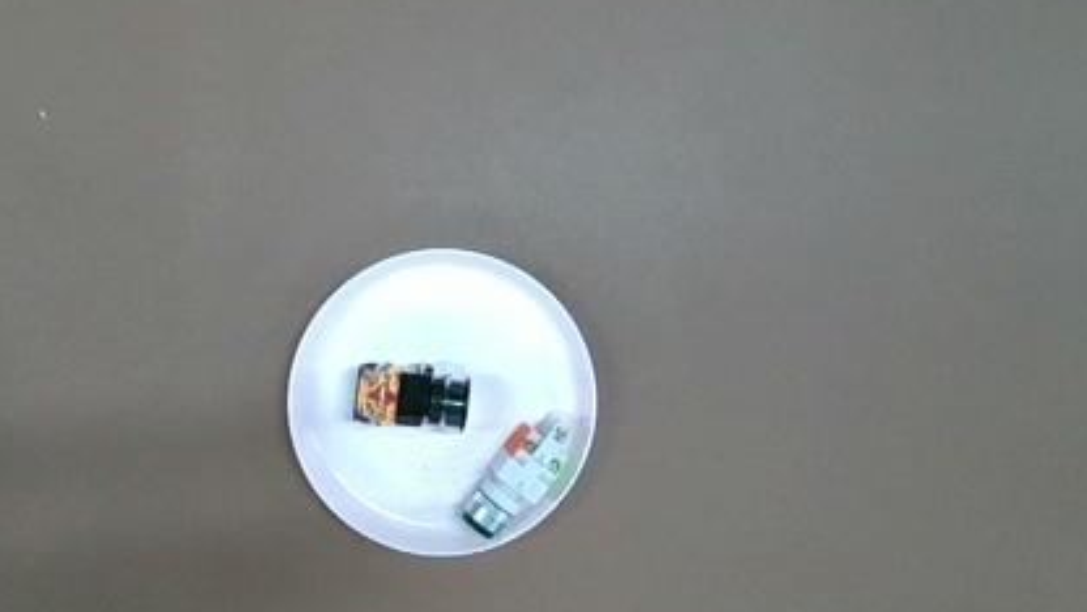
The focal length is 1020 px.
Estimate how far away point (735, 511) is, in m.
0.63
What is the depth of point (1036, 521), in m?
0.63
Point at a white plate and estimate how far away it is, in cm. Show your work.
Location: (450, 309)
Opposite edges: (333, 294), (551, 512)
Size in the image = sqrt((551 - 333)**2 + (512 - 294)**2) = 308 px
Real size ~ 18.4 cm
Distance from the camera = focal length * real size / size in the image = 1020 * 18.4 / 308 = 60.9 cm
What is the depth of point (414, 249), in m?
0.62
